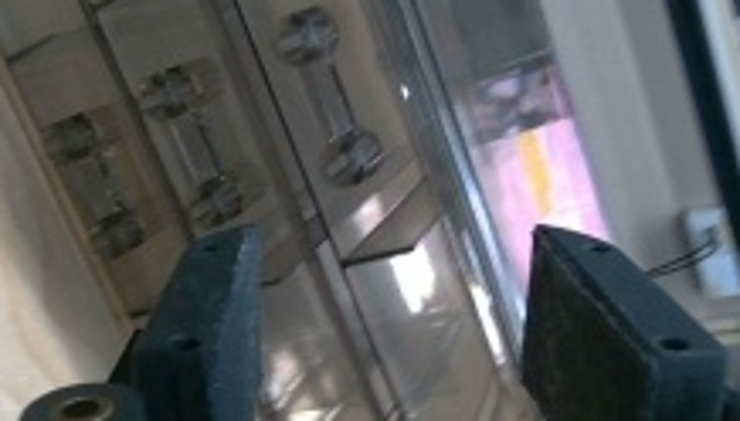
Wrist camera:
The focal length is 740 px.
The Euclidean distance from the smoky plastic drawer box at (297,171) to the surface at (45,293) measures 7.3cm.
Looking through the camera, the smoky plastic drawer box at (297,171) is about 15.8cm away.
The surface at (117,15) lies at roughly 16.1cm from the camera.
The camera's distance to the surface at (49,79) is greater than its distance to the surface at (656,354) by 10.3cm.
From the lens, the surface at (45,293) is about 17.6cm away.
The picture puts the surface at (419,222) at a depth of 15.3cm.
